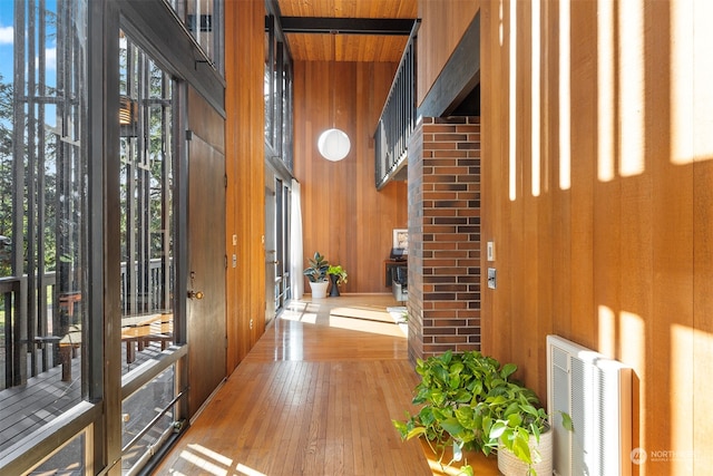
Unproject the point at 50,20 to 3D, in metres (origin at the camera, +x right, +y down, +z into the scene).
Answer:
(-1.13, -0.80, 1.49)

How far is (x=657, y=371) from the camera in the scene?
1.08m

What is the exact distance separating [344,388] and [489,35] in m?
2.67

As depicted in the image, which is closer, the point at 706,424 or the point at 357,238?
the point at 706,424

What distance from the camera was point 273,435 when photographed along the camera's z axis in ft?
8.19

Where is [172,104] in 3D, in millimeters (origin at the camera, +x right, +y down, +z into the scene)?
(-1190, -863, 2607)

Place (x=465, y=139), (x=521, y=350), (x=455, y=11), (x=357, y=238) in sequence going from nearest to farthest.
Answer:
(x=521, y=350) → (x=455, y=11) → (x=465, y=139) → (x=357, y=238)

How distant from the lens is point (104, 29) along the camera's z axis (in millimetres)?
1773

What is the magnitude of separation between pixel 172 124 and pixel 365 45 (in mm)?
6185

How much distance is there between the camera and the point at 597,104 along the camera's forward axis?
1.32 m

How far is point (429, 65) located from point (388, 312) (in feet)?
13.3

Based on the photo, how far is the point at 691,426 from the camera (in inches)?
39.0

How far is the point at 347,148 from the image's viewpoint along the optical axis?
7.08m

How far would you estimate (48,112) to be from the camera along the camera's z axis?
148 centimetres

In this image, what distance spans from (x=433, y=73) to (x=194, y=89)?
6.21 feet

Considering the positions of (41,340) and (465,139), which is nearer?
(41,340)

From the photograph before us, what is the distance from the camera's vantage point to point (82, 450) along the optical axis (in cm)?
166

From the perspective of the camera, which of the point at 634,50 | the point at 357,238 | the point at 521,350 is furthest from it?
the point at 357,238

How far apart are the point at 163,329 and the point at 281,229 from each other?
5020mm

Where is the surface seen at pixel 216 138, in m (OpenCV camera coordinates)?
(-1.13, -0.80, 3.28)

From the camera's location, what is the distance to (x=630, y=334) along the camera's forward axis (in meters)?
1.18

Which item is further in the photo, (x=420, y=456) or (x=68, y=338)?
(x=420, y=456)

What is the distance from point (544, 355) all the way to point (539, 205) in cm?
62
